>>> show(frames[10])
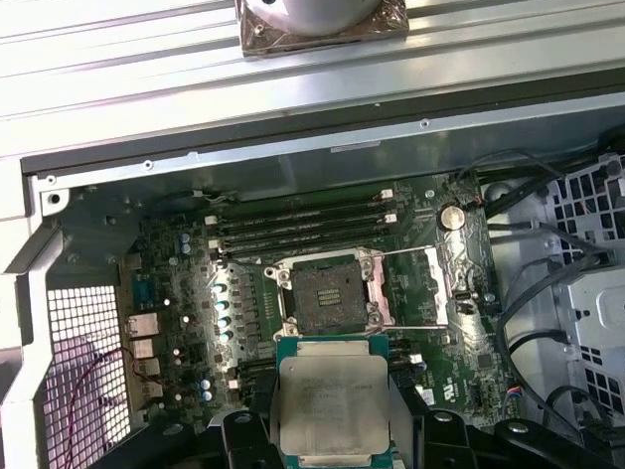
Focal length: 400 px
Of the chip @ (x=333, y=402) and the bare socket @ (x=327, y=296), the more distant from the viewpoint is the bare socket.
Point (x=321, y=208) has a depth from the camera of 0.339 m.
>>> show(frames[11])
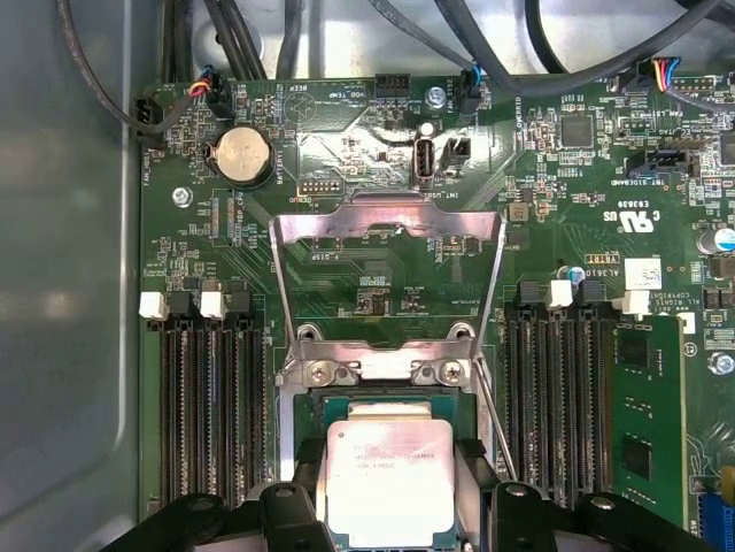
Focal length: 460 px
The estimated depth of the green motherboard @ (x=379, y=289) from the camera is 0.166 m.
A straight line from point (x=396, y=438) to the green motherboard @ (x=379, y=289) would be 0.052 m long.
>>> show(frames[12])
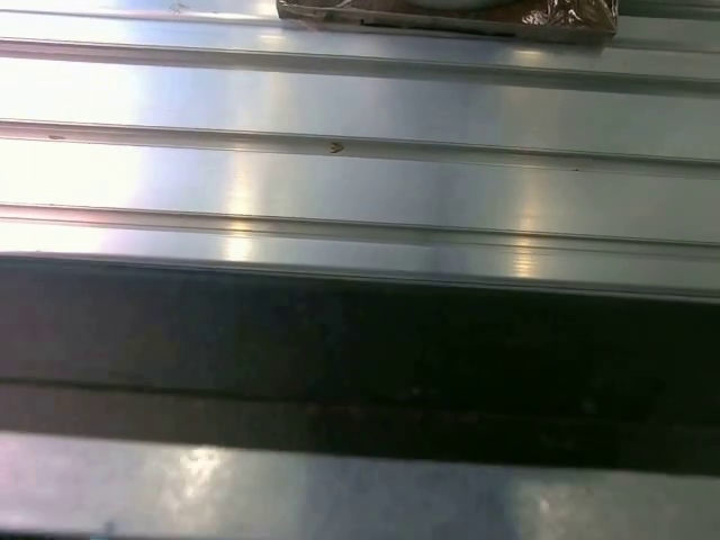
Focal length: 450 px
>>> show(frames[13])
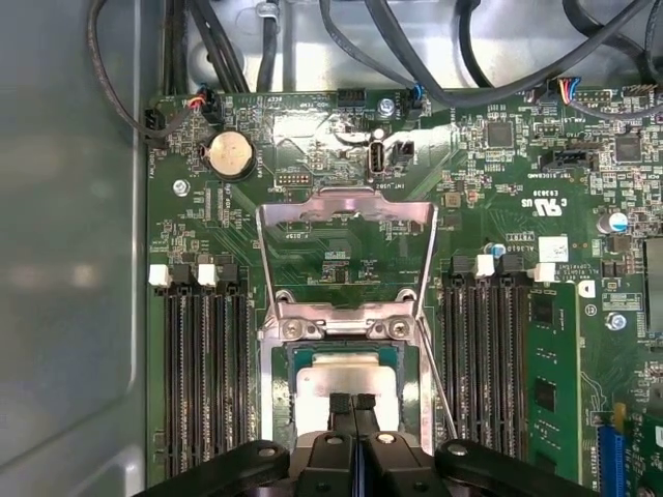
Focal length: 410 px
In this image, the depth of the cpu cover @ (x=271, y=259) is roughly 0.183 m.
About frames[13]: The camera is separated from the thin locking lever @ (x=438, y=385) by 0.180 m.
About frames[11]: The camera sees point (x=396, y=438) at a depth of 0.154 m.
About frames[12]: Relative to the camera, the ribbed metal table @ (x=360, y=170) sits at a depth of 0.207 m.
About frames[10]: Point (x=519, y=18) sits 0.365 m from the camera.
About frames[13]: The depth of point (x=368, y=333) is 0.179 m.
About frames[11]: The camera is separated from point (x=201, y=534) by 0.094 m.
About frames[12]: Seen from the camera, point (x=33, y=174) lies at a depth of 0.204 m.
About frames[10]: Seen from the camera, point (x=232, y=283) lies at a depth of 0.335 m.
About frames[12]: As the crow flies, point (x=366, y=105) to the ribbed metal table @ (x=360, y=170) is 0.033 m.
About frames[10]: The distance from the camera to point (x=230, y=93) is 0.375 m.
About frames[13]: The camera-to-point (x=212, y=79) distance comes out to 0.206 m.
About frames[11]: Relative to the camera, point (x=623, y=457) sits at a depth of 0.148 m.
